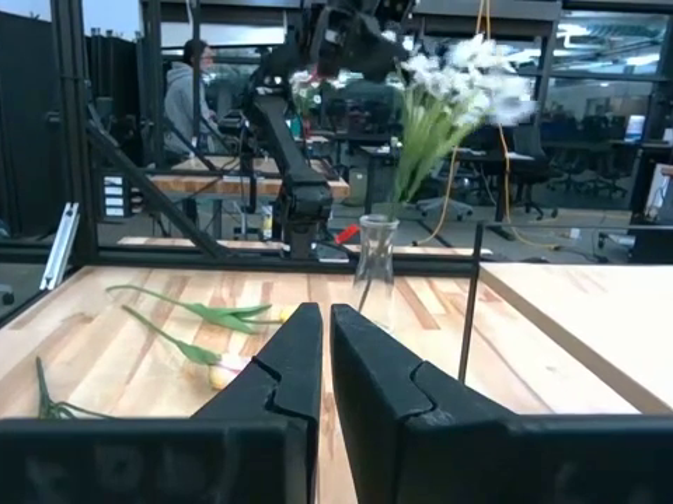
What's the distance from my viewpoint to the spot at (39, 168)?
around 3.18 m
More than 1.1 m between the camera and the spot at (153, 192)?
no
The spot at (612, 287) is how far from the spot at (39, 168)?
around 3.77 m
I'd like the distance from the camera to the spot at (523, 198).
around 4.51 m
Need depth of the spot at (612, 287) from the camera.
around 0.35 m
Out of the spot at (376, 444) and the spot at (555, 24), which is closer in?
the spot at (376, 444)
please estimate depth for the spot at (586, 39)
around 4.47 m
